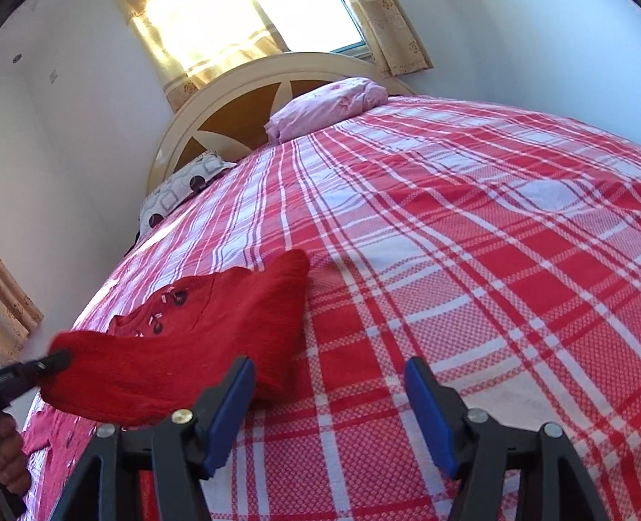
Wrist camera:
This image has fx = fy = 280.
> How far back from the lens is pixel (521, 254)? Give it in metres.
0.156 m
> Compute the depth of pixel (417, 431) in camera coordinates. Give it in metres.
0.096 m
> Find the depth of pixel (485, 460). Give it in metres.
0.047 m
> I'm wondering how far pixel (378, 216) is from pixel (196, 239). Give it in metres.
0.430 m
